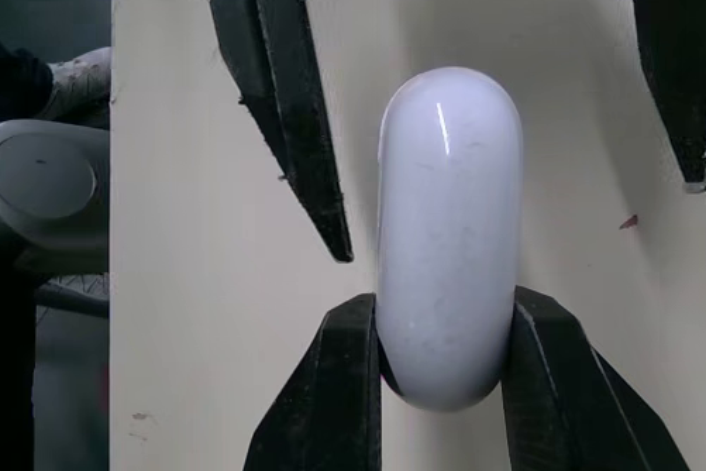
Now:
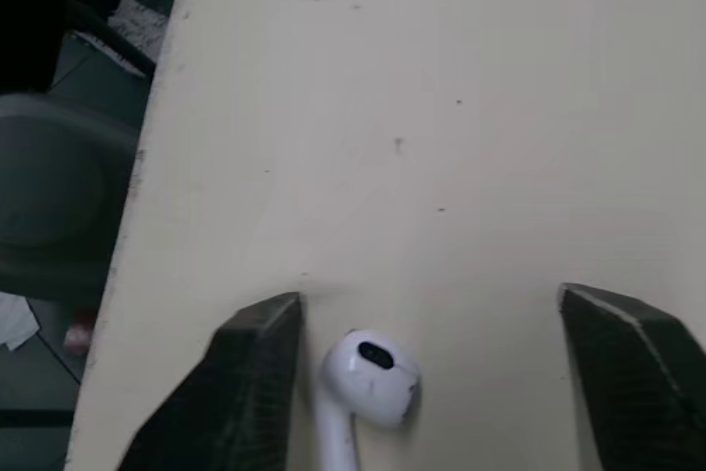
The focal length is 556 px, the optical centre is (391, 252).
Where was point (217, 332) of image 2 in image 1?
on the gripper
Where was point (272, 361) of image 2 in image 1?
on the gripper
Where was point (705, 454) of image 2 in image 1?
on the gripper
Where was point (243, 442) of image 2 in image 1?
on the gripper
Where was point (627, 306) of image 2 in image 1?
on the gripper
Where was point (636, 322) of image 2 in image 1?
on the gripper
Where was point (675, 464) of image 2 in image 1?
on the gripper
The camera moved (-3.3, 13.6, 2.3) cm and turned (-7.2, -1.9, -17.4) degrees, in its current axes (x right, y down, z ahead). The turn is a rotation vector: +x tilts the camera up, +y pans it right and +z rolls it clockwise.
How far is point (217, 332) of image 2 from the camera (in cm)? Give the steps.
In image 1: it moves with the camera, so can't triangulate
Depth by eye ≈ 8.2 cm
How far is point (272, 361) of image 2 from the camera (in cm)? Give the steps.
In image 1: it moves with the camera, so can't triangulate
Depth by eye ≈ 8.2 cm
